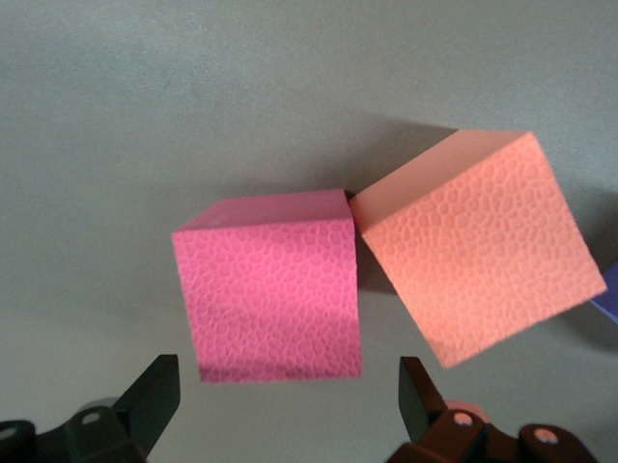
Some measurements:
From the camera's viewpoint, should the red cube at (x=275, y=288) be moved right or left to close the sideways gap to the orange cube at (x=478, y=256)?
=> right
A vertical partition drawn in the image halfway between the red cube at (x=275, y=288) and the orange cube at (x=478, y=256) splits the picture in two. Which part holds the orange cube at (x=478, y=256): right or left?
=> right
